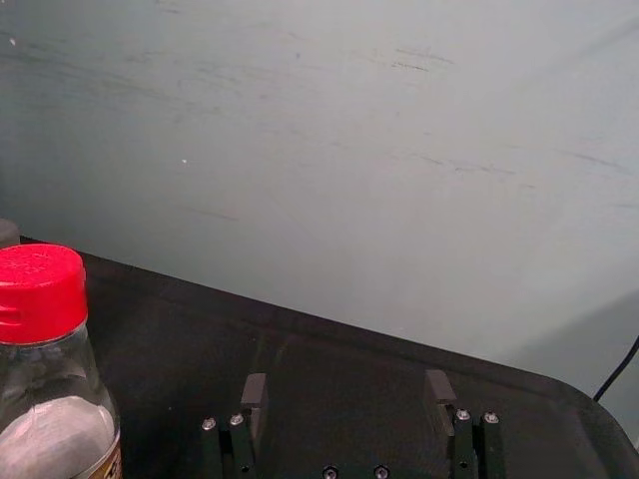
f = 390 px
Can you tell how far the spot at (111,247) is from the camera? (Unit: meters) 0.802 meters.
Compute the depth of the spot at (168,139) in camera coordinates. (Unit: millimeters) 689 millimeters.
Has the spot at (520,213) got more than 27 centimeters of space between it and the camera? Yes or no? Yes.
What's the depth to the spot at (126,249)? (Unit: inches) 31.4 inches.
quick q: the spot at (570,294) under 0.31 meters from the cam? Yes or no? No.
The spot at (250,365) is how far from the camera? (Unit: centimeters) 34.6 centimeters.
